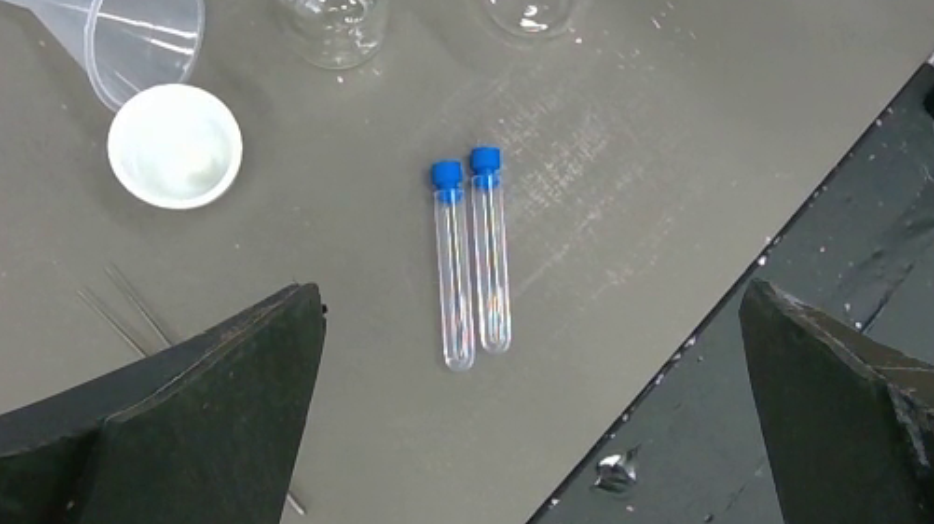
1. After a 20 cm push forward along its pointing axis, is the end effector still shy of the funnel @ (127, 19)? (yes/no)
no
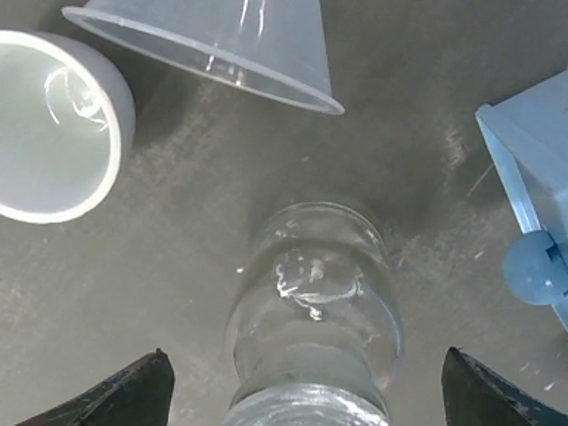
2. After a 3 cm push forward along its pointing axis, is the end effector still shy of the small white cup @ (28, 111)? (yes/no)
yes
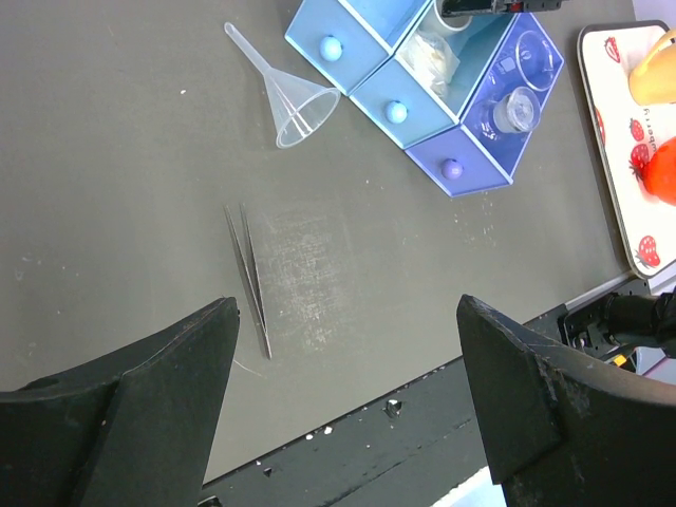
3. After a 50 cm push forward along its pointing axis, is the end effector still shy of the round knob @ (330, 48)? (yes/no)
no
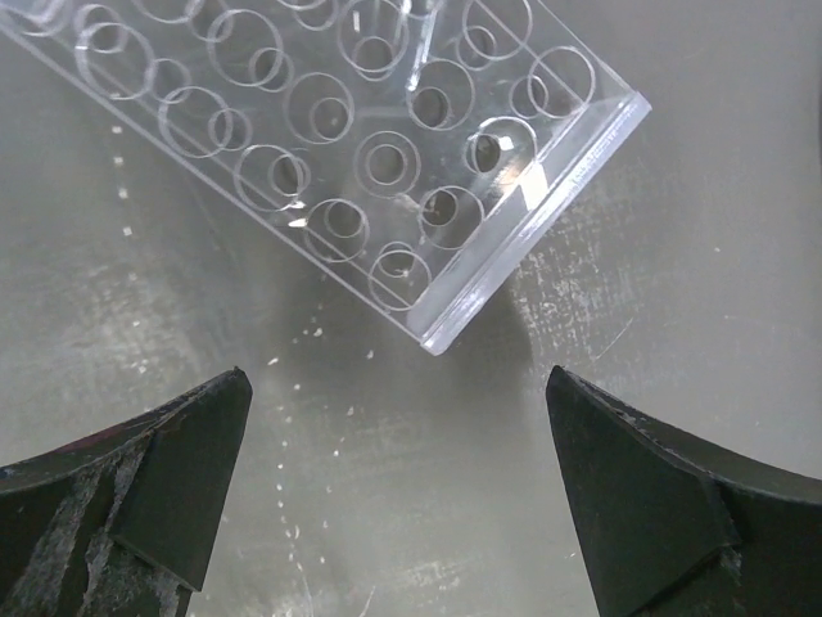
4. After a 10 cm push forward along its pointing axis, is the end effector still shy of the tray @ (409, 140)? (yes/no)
no
